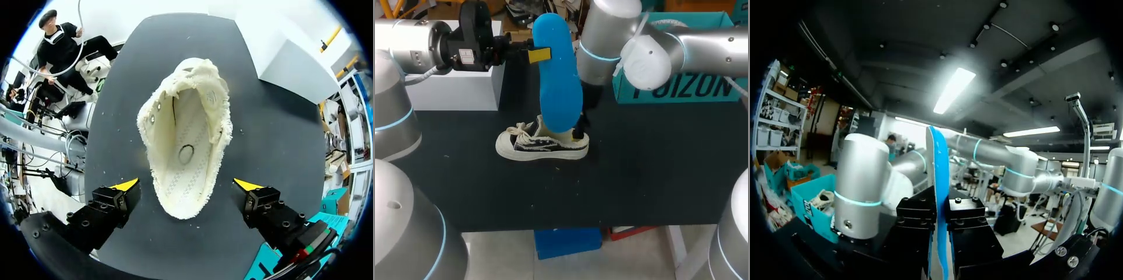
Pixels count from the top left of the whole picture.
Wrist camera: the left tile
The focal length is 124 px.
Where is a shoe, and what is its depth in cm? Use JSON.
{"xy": [186, 134], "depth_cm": 19.9}
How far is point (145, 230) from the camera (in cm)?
17.1
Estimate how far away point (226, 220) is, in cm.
17.8
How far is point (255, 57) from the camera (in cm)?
23.7
